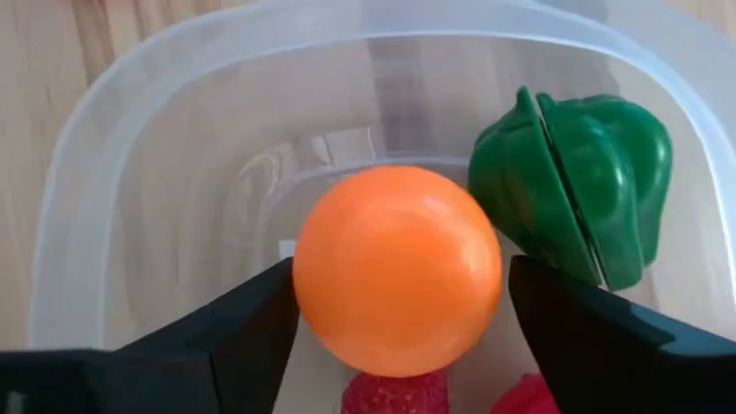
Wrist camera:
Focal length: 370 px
> Hey, how wide's the orange ball, in cm?
roughly 4.8 centimetres
> Tell me how far into the scene the orange ball sits, measured from the camera. Give it in cm.
Looks like 8.1 centimetres.
> How distant is the green pepper at column 587, row 189 from the orange ball at column 396, row 270, in cm?
I get 4.6 centimetres.
